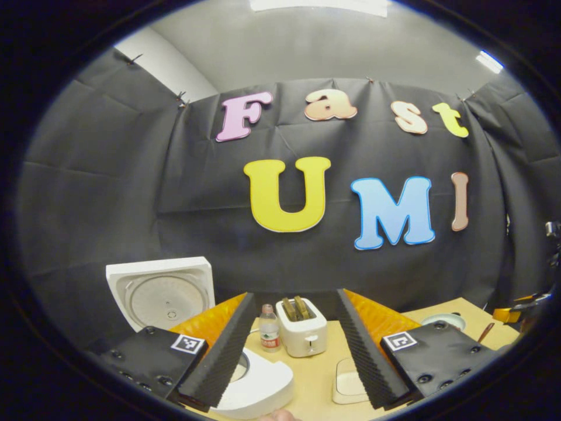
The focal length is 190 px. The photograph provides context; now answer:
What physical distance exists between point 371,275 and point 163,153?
4.192 feet

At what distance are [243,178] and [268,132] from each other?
0.28 meters

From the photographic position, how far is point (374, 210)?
27.13 inches

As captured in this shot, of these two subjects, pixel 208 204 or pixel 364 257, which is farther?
pixel 208 204

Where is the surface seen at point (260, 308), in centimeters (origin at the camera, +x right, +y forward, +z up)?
(-10.1, 76.3, -52.1)

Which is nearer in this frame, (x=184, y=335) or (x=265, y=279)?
(x=184, y=335)

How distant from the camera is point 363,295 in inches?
26.37

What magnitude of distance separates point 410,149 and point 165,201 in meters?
1.26

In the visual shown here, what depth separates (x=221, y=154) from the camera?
0.84 meters

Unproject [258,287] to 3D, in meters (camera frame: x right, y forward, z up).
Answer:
(-0.105, 0.761, -0.387)

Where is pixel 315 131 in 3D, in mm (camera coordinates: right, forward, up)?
(154, 761, 408)

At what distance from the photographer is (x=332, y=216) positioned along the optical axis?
722mm

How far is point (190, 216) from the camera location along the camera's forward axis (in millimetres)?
834

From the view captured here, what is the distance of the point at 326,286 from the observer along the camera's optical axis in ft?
2.32

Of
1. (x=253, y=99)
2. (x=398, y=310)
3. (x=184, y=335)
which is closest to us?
(x=184, y=335)

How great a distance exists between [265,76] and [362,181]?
2.07 m

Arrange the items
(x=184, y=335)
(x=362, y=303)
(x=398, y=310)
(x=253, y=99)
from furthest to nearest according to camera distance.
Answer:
(x=253, y=99)
(x=398, y=310)
(x=362, y=303)
(x=184, y=335)

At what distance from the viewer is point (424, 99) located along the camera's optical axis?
0.63 meters

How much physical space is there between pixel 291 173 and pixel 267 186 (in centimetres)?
11.7

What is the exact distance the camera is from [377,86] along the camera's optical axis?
0.70m

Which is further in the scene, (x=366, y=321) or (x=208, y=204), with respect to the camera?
(x=208, y=204)

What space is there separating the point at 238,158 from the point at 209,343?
841 millimetres

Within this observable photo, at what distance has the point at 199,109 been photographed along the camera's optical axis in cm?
91.3
